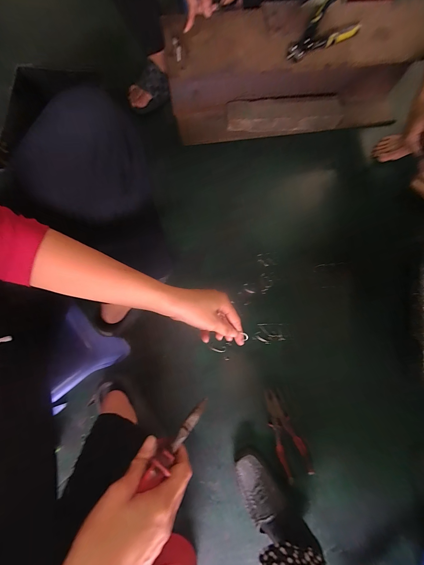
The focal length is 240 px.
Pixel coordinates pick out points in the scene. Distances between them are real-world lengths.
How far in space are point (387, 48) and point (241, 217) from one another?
545 mm

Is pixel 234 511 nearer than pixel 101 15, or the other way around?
pixel 234 511

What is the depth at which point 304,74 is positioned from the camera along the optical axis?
1.987 ft

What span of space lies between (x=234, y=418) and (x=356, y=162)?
837 millimetres

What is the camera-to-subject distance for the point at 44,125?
27.8 cm

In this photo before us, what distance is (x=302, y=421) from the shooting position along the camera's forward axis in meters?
0.589

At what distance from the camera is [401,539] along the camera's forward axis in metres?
0.529

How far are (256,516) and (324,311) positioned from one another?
475 millimetres

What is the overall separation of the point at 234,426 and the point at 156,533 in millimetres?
398

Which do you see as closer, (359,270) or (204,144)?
(359,270)

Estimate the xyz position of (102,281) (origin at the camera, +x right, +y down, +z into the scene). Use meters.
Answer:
(-0.133, -0.002, 0.284)

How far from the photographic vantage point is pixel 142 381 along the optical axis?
1.876 ft

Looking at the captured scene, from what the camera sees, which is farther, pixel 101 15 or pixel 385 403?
pixel 101 15

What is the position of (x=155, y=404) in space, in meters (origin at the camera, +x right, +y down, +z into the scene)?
(-0.134, 0.289, 0.561)

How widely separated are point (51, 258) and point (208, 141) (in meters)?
0.651

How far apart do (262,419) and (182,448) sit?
14.62 inches

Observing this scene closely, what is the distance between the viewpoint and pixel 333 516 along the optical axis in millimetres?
548

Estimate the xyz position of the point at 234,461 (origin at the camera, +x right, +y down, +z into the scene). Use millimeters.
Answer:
(51, 402, 537)

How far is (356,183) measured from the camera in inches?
29.49

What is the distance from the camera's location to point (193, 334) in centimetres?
61.3

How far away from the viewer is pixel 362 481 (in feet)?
1.829
